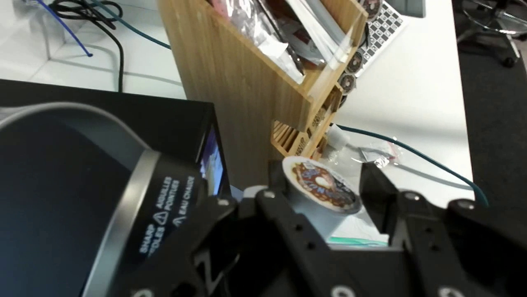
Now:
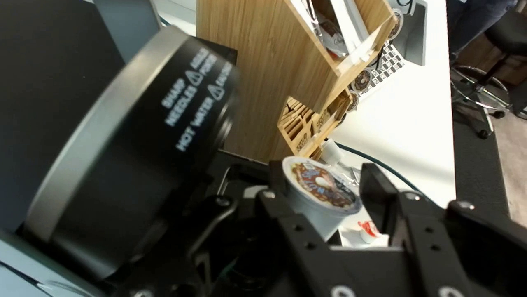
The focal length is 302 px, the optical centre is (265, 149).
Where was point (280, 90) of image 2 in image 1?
[265, 116]
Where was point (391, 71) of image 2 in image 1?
[389, 32]
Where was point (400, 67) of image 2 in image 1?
[398, 25]
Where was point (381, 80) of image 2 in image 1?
[380, 45]
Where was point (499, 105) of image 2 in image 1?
[524, 27]
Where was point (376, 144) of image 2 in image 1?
[382, 118]
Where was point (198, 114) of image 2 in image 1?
hidden
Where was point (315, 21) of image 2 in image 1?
[284, 42]
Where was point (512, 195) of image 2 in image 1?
out of view
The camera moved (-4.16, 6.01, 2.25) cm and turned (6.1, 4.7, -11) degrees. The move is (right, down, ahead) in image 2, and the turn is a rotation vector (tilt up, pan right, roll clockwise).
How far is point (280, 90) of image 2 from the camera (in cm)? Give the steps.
Same point in image 1: (265, 116)
Lens distortion: small
Without the rotation = (265, 116) rotated by (-6.1, -4.7, 11) degrees = (244, 146)
Disparity in y = 146 - 90 = 56 px
Pixels from centre = 146 - 149 = -3 px
Depth = (focal length * move down - pixels from centre * move ahead) / disparity = (302 * 6.01 - (-3) * 2.25) / 56 = (1815.02 - (-6.75)) / 56 = 1821.77 / 56 = 32.5 cm
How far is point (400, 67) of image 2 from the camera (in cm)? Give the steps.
Same point in image 1: (398, 25)
Lens distortion: small
Without the rotation = (398, 25) rotated by (-6.1, -4.7, 11) degrees = (382, 88)
Disparity in y = 88 - 67 = 21 px
Pixels from centre = 88 - 149 = -61 px
Depth = (focal length * move down - pixels from centre * move ahead) / disparity = (302 * 6.01 - (-61) * 2.25) / 21 = (1815.02 - (-137.25)) / 21 = 1952.27 / 21 = 93.0 cm
